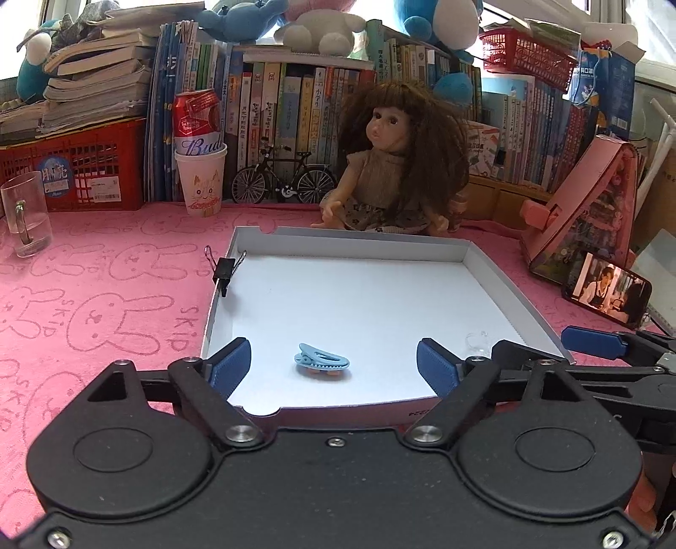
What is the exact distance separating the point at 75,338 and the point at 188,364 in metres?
0.211

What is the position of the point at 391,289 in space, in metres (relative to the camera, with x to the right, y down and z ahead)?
(0.058, 0.025, 0.333)

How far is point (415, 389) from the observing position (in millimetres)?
222

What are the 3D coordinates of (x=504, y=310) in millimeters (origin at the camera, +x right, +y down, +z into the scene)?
(192, 50, 320)

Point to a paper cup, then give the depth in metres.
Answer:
(200,181), 0.398 metres

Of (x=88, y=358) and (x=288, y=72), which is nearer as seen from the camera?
(x=88, y=358)

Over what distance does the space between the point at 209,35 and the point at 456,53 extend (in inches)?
17.80

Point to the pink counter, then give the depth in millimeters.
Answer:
(104, 305), 242 millimeters

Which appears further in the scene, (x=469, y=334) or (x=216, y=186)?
(x=216, y=186)

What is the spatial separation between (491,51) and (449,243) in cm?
47.5

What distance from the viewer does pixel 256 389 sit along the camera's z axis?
203mm

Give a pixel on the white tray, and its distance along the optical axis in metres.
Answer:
(350, 240), 0.368 metres

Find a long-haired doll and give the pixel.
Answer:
(394, 169)

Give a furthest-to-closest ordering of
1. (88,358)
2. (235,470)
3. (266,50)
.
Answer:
1. (266,50)
2. (88,358)
3. (235,470)

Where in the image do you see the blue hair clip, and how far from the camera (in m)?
(321, 360), 0.219 m

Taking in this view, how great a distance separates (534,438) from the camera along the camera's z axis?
5.0 centimetres

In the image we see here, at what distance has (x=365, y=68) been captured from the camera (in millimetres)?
428

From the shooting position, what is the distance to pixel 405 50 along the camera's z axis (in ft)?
1.474

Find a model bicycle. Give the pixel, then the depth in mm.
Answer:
[285, 180], 499 mm

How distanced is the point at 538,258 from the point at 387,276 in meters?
0.246

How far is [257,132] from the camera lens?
471 mm

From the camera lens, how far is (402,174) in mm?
414

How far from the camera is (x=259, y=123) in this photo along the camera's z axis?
464mm
